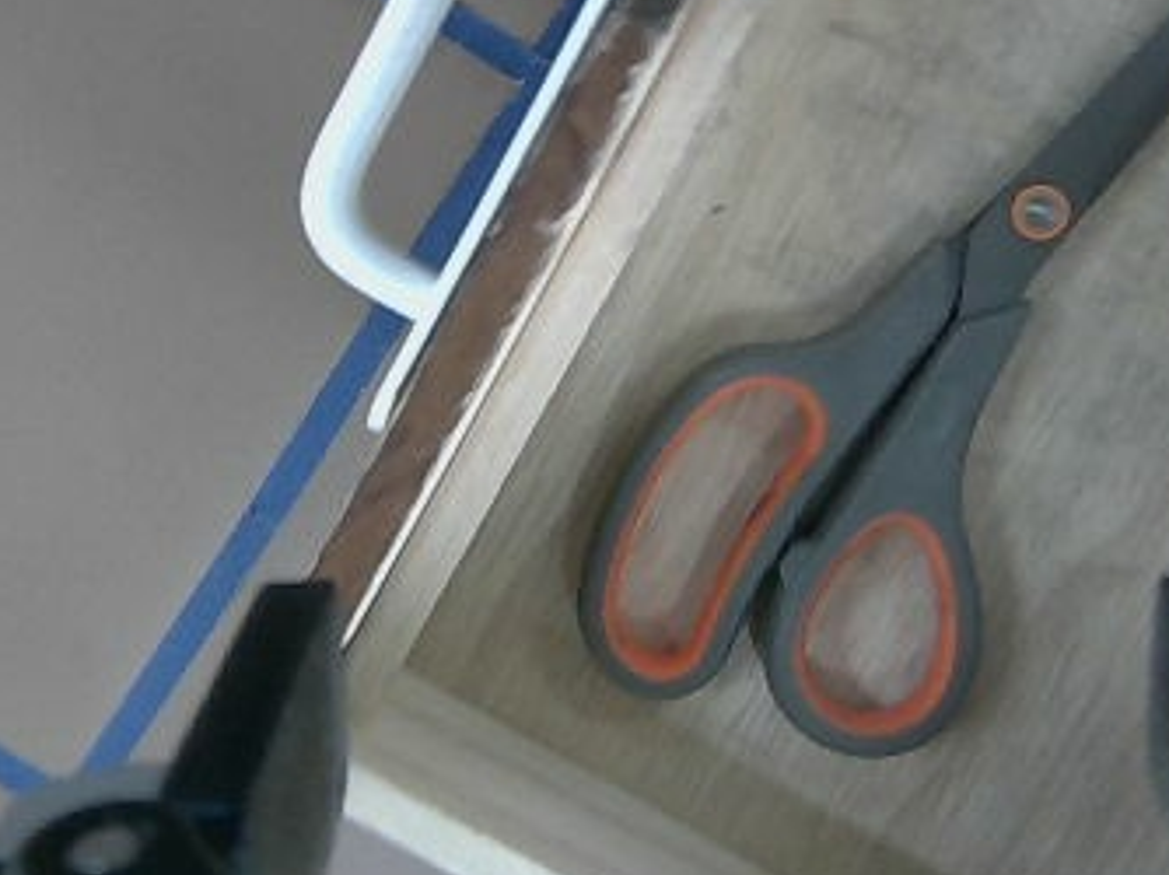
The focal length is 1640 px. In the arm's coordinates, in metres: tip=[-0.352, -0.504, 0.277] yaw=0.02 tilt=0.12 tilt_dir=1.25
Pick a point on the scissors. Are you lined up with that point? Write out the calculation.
Scissors: pixel (803, 460)
Going straight down, the gripper lands at: (679, 346)
Gap right in the picture ≈ 0.023 m
Gap up in the picture ≈ -0.020 m
Picture right, in the arm's axes = (cos(yaw), sin(yaw)) = (cos(0.02), sin(0.02)) = (1.000, 0.020)
Picture up, in the arm's axes = (-sin(yaw), cos(yaw)) = (-0.020, 1.000)
Move = gap right · picture right + gap up · picture up = 0.023 · (1.000, 0.020) + (-0.020) · (-0.020, 1.000) = (0.023, -0.020) m
New position = tip + move = (-0.352, -0.504) + (0.023, -0.020) = (-0.329, -0.524) m
Distance to move = √(0.023² + (-0.020)²) = 0.030 m
Lined up (within 0.02 m)? 0.030 ≥ 0.02, so no
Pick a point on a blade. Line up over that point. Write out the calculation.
Blade: pixel (1013, 239)
Going straight down, the gripper lands at: (679, 346)
Gap right in the picture ≈ 0.062 m
Gap up in the picture ≈ 0.020 m
Picture right, in the arm's axes = (cos(yaw), sin(yaw)) = (cos(0.02), sin(0.02)) = (1.000, 0.020)
Picture up, in the arm's axes = (-sin(yaw), cos(yaw)) = (-0.020, 1.000)
Move = gap right · picture right + gap up · picture up = 0.062 · (1.000, 0.020) + 0.020 · (-0.020, 1.000) = (0.062, 0.021) m
New position = tip + move = (-0.352, -0.504) + (0.062, 0.021) = (-0.290, -0.483) m
Distance to move = √(0.062² + 0.021²) = 0.065 m
Lined up already (within 0.02 m)? 0.065 ≥ 0.02, so no
